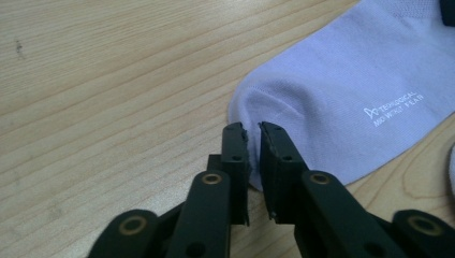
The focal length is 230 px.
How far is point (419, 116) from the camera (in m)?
0.125
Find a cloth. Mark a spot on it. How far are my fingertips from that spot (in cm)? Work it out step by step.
Where the fingertips would meet: pixel (247, 144), depth ≈ 11.4 cm
Cloth: pixel (354, 89), depth ≈ 11.6 cm
Forward = object depth − fingertip depth = 11.6 − 11.4 = 0.2 cm
Right of the fingertips ≈ 5.4 cm
Down from the fingertips ≈ -2.7 cm
Distance = √(forward² + right² + down²) = √(0.2² + 5.4² + (-2.7)²) = 6.0 cm
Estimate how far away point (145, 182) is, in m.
0.108
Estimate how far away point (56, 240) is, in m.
0.097
